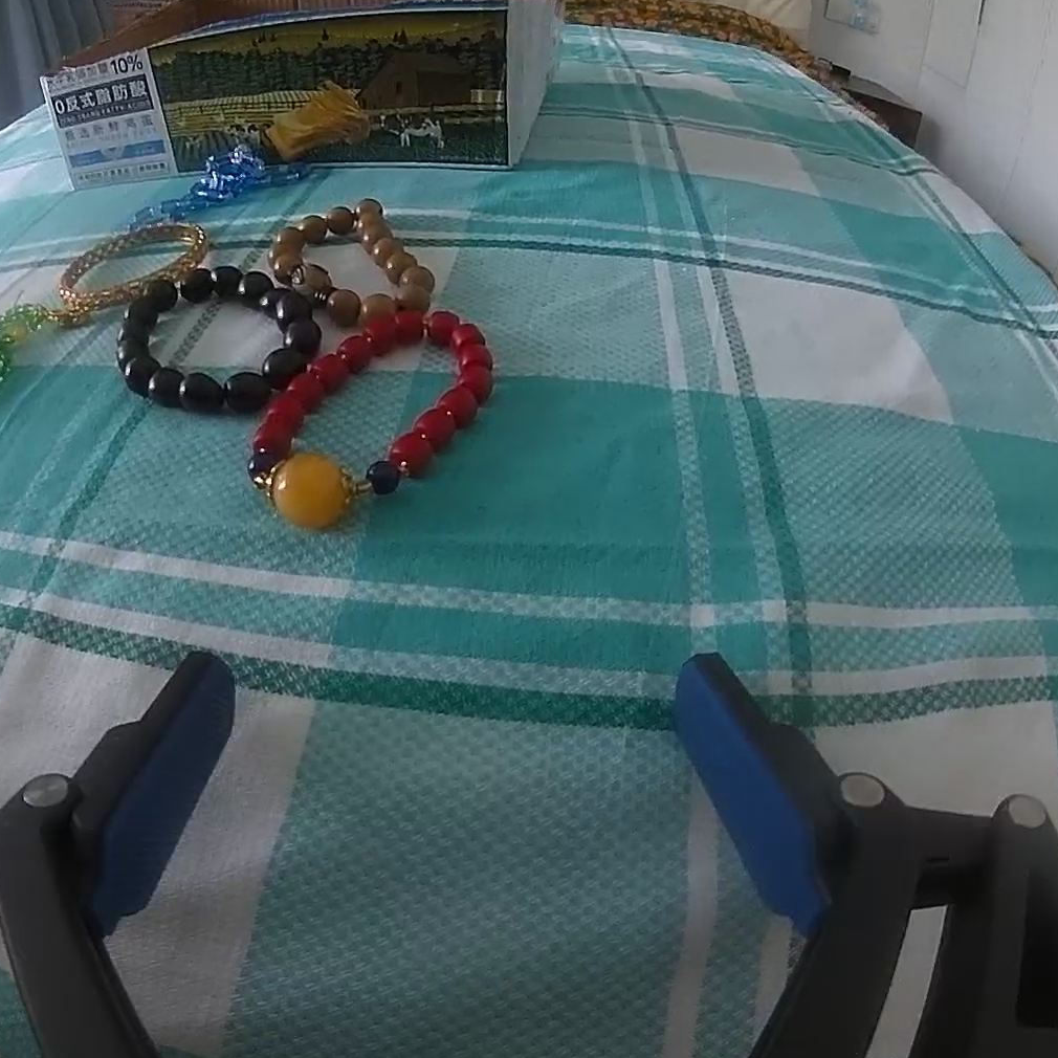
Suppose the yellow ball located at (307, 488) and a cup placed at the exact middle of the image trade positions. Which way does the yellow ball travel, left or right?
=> Right.
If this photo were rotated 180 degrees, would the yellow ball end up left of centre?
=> No.
